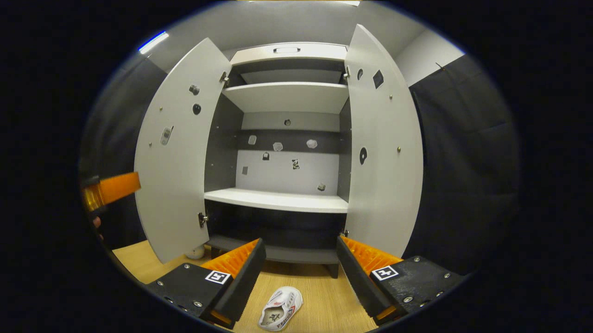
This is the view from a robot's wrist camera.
**Question:** Depth to pixel x=236, y=178, please. Reply in plain English.
**Answer:** From where the picture was taken, pixel x=236, y=178 is about 729 millimeters away.

**Question:** What's the distance to pixel x=318, y=119 from the camera position? Reply in plain English.
**Answer:** The depth of pixel x=318, y=119 is 706 millimeters.

**Question:** How far is pixel x=210, y=197 from me, looking through this camera? Reply in plain English.
**Answer:** In camera coordinates, pixel x=210, y=197 has a depth of 445 millimeters.

**Question:** Measured from the camera, is pixel x=304, y=116 farther than pixel x=214, y=111? (Y/N)
**Answer:** Y.

